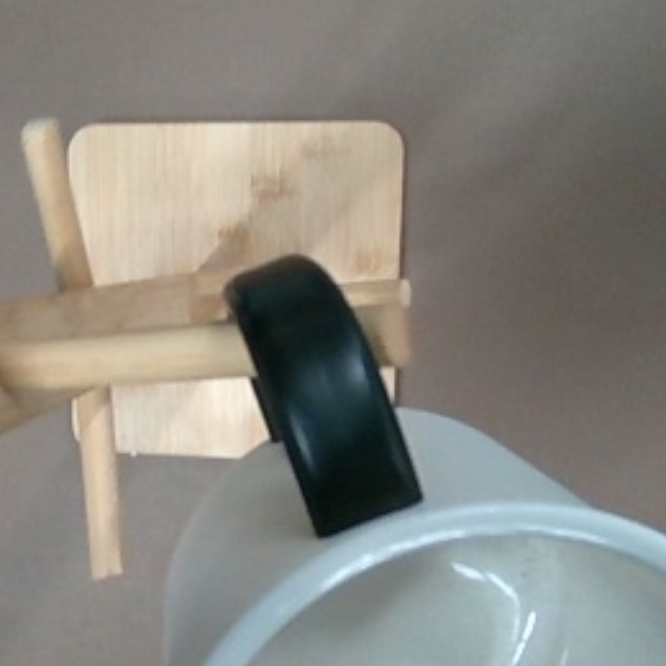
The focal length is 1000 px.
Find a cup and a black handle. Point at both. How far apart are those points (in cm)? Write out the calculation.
Cup: at (493, 664), depth ≈ 21.0 cm
Black handle: at (321, 393), depth ≈ 13.1 cm
Gap in the image plane ≈ 7.0 cm
Depth gap = 21.0 - 13.1 = 7.9 cm
Total distance = sqrt(gap in the image plane^2 + depth gap^2) = sqrt(7.0^2 + 7.9^2) = 10.6 cm
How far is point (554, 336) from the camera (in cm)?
46.7
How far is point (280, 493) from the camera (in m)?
0.166
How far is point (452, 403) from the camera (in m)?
0.481
